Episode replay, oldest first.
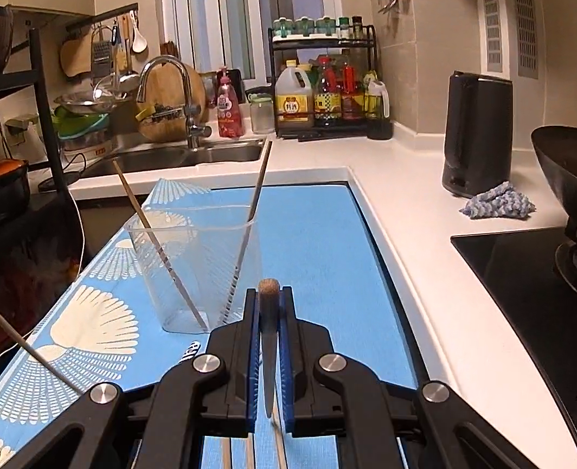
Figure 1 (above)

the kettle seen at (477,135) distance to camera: 53.3 cm
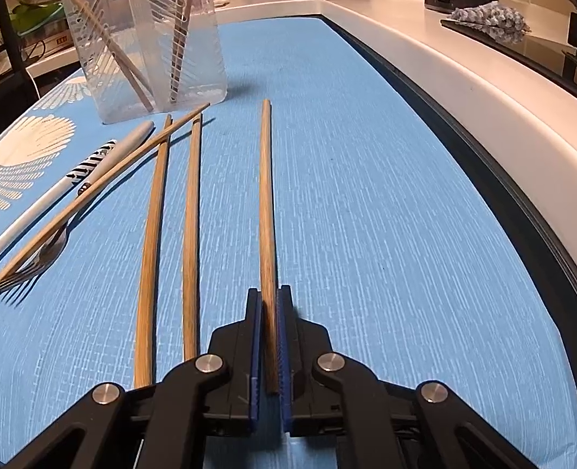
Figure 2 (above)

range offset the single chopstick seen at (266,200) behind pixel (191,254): 2.7 cm
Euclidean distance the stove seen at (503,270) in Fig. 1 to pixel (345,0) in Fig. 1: 123.5 cm
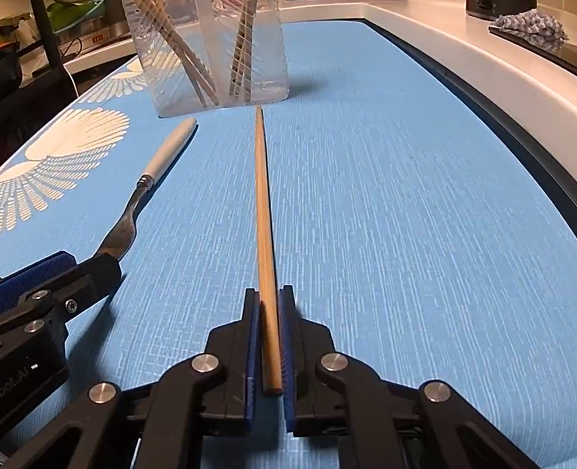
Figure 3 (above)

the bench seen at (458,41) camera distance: 25.8 cm
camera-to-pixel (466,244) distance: 14.4 cm
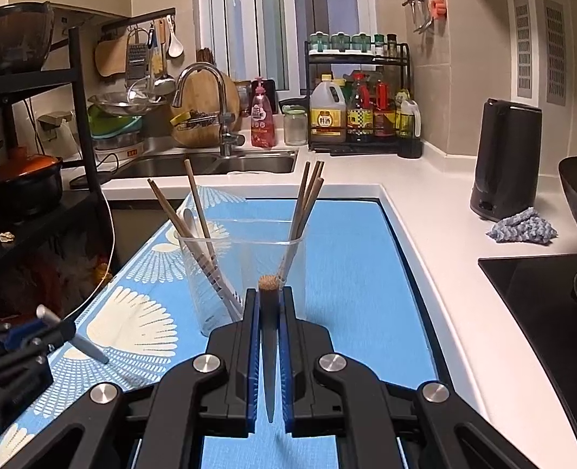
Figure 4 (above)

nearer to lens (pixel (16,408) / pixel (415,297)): Pixel (16,408)
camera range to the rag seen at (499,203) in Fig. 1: 51.8 cm
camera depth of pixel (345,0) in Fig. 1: 110.2 cm
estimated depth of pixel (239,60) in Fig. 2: 40.2 cm
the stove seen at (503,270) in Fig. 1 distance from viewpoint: 37.9 cm
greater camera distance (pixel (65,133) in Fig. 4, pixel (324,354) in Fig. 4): Pixel (65,133) in Fig. 4
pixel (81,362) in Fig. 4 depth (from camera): 35.6 cm
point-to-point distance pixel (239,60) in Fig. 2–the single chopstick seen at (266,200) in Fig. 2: 31.7 cm
